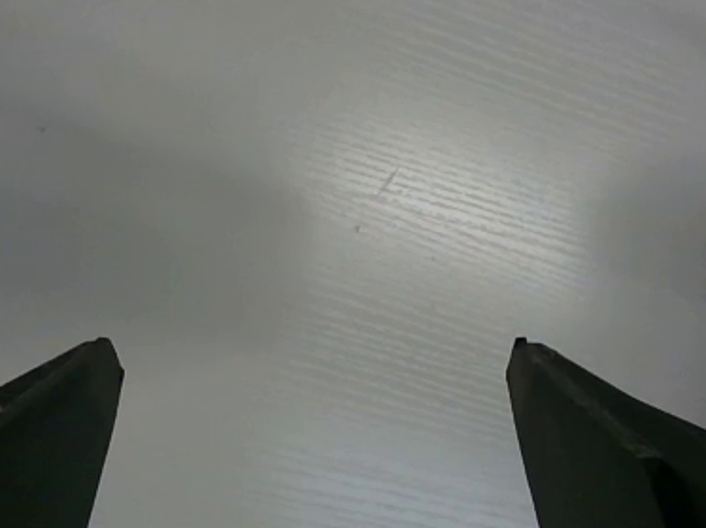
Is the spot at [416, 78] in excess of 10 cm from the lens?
yes
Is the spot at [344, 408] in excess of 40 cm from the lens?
no
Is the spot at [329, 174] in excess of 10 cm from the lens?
yes
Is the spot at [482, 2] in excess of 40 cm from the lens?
no
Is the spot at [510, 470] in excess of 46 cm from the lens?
no
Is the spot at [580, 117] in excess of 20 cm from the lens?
yes
